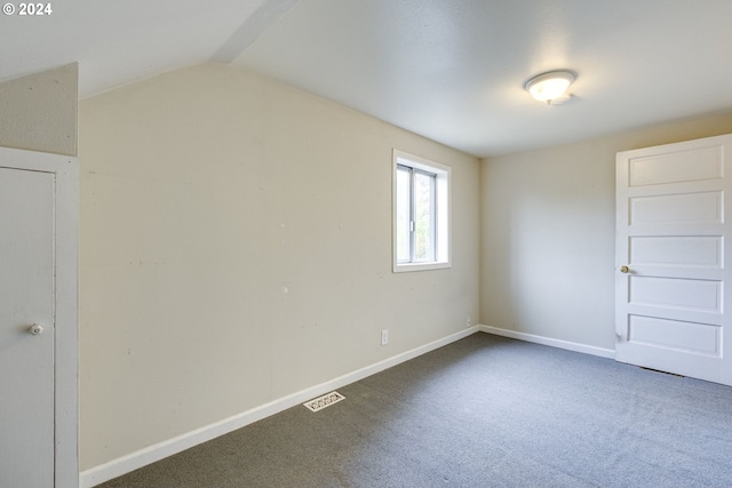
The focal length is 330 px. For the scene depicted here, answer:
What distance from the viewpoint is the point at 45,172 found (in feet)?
3.84

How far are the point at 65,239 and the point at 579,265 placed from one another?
4.26 metres

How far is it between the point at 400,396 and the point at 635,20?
8.75 ft

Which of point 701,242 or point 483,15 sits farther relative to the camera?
point 701,242

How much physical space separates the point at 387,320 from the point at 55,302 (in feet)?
7.85

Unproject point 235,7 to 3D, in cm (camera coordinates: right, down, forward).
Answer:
(-55, -99, 140)

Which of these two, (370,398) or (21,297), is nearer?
(21,297)

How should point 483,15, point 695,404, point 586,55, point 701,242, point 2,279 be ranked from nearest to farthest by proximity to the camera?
point 2,279 < point 483,15 < point 586,55 < point 695,404 < point 701,242

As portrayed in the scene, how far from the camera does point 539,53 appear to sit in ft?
6.29

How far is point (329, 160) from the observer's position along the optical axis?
2.65 metres

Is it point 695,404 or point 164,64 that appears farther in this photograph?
point 695,404

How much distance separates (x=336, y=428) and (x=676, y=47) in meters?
2.97

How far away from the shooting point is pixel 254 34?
1.73 meters

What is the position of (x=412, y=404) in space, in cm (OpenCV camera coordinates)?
(34, 118, 247)

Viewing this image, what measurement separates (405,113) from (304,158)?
1.01 metres

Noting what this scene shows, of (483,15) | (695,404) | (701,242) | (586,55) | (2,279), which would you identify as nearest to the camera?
(2,279)

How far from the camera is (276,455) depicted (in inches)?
73.5

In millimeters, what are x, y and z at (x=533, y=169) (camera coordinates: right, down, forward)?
(1998, -886, 3994)

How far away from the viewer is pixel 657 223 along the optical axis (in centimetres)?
314

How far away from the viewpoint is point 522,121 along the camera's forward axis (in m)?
3.07

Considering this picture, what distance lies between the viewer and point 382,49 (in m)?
1.88

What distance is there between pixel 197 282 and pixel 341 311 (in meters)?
1.16

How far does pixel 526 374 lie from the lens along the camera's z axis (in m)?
3.04
